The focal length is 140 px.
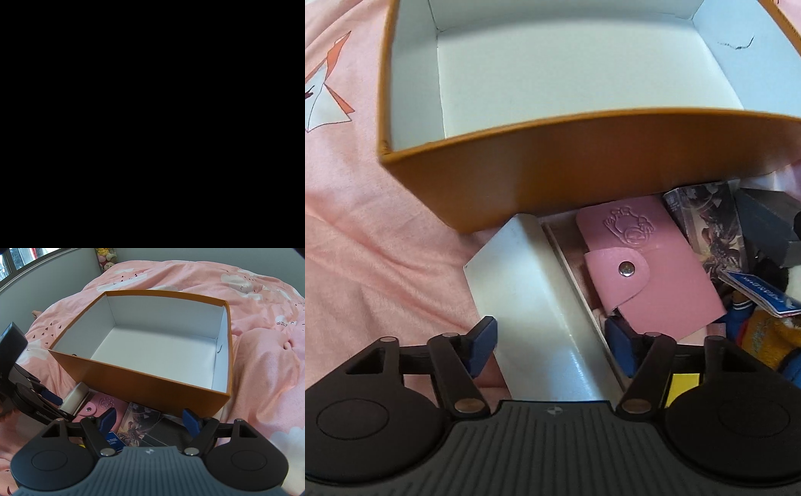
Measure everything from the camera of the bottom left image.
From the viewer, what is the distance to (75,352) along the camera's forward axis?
11.31 inches

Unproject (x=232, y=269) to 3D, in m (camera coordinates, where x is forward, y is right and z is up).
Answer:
(0.664, 0.587, 0.765)

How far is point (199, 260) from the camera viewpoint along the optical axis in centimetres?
132.7

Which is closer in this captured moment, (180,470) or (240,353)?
(180,470)

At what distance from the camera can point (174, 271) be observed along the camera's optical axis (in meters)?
0.436

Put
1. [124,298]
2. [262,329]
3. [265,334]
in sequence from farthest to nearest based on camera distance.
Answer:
1. [124,298]
2. [262,329]
3. [265,334]

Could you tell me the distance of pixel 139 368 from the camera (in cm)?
31.4

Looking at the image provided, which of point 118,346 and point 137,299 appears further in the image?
point 118,346

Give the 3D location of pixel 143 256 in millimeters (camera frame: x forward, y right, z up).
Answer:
(1503, -89, 1733)

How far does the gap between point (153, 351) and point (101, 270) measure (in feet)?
7.240

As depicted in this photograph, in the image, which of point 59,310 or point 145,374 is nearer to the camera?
point 145,374

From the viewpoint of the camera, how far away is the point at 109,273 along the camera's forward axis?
0.735 m

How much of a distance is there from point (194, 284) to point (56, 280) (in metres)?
1.592

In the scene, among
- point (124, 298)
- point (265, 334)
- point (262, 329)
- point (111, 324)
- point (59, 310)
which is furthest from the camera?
point (59, 310)

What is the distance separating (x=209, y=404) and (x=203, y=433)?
89 millimetres

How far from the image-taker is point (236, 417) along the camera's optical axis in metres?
0.176

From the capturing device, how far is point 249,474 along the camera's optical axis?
3.6 cm

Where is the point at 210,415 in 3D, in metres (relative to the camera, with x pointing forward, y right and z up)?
(0.174, 0.081, -0.052)

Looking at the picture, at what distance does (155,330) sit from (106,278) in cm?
64.8

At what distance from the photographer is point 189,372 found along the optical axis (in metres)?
0.291

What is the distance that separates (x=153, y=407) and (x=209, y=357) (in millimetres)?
173

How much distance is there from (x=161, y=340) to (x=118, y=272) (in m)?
0.719

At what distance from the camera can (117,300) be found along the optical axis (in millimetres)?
328
